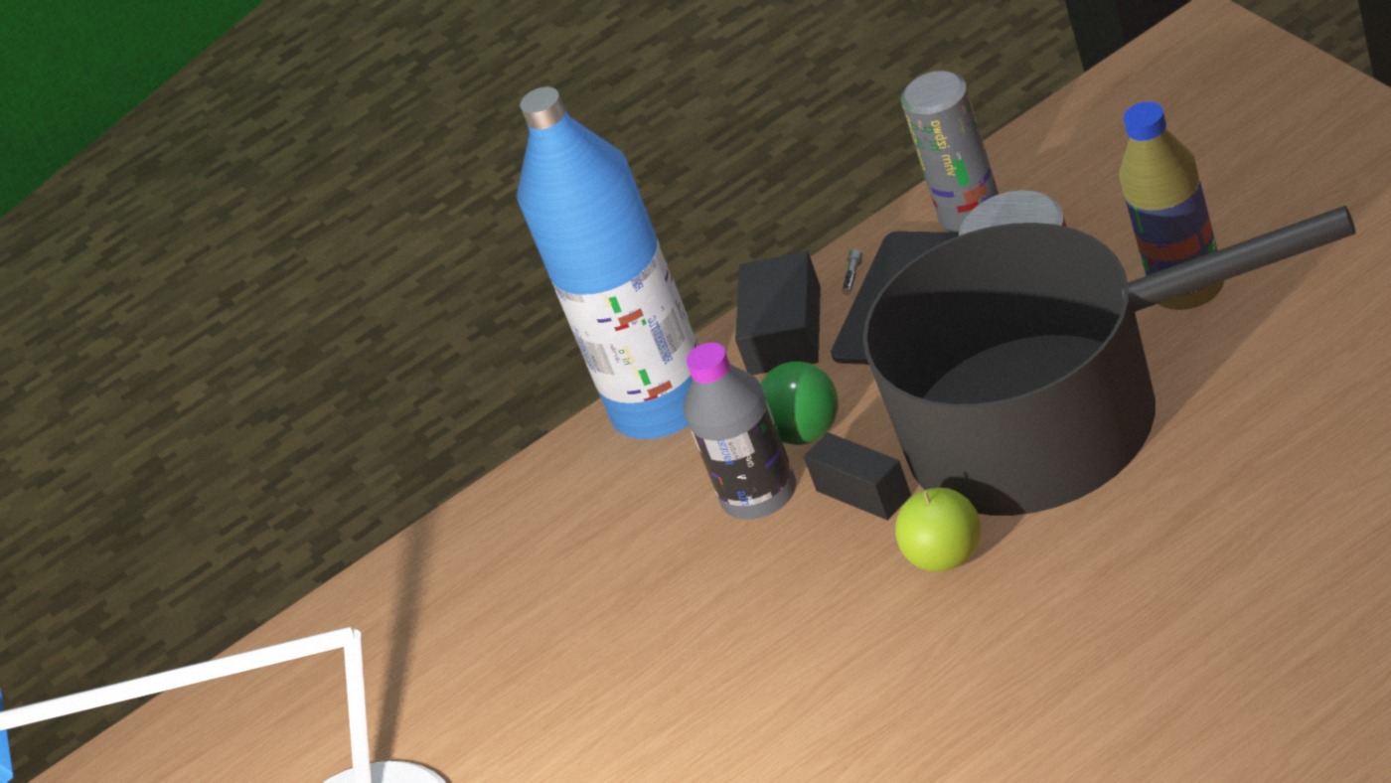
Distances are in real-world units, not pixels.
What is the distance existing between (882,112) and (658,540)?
1.961 metres

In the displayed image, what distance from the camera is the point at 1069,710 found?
2317mm

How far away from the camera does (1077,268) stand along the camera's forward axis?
8.324 ft

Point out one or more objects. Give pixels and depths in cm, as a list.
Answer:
- bolt [851,270]: 272.2 cm
- ball [801,401]: 255.5 cm

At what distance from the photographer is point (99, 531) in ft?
14.039

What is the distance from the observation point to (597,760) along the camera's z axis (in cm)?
241.4

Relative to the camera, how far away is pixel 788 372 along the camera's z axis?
8.420 ft

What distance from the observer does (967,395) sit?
2579 millimetres

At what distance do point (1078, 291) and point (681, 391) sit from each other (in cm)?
32.3

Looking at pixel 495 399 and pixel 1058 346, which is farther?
pixel 495 399

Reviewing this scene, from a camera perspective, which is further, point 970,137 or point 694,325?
point 694,325

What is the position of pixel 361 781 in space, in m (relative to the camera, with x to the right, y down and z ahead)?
(-0.236, 0.275, 2.367)

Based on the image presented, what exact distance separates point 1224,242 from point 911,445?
33.3cm

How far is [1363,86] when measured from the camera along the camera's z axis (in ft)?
8.923

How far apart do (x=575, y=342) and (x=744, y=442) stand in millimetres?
1789

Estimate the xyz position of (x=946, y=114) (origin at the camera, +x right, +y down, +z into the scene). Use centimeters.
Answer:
(19.8, -21.8, 264.4)

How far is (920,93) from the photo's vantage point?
2.659 m

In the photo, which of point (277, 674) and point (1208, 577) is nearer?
point (1208, 577)
